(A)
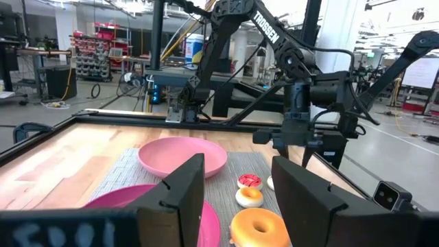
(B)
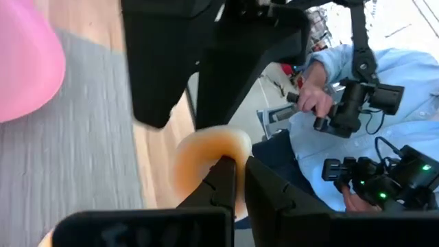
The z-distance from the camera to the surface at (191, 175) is 0.11 m.
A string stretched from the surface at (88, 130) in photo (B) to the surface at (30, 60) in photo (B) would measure 0.11 m.
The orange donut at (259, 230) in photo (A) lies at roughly 0.31 m from the camera.
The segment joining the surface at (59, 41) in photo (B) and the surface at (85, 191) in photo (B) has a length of 0.23 m.
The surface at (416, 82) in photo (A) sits 3.61 m from the camera.
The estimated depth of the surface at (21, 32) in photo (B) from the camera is 0.28 m.
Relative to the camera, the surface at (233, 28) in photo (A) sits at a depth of 0.60 m.
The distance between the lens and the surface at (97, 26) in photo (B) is 0.40 m.
